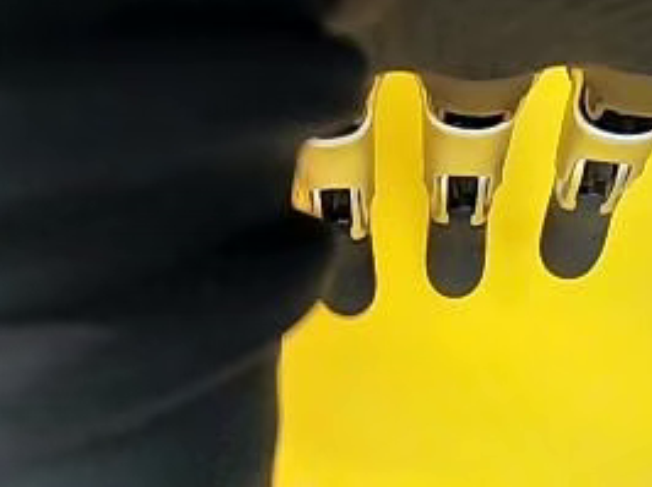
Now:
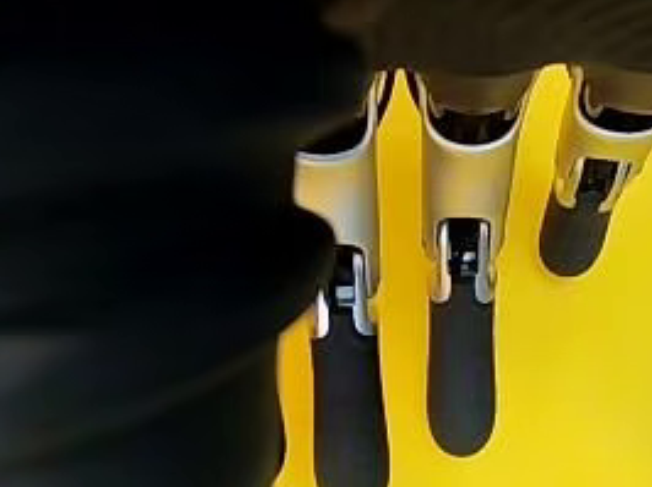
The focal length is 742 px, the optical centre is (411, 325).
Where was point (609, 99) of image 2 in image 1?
on the gripper
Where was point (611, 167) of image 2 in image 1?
on the gripper
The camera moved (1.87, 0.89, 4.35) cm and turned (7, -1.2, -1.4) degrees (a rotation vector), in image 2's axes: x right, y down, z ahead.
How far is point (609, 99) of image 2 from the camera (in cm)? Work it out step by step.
Same point in image 1: it moves with the camera, so can't triangulate
Depth by eye ≈ 10.9 cm
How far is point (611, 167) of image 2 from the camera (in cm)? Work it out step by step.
Same point in image 1: it moves with the camera, so can't triangulate
Depth by eye ≈ 12.9 cm
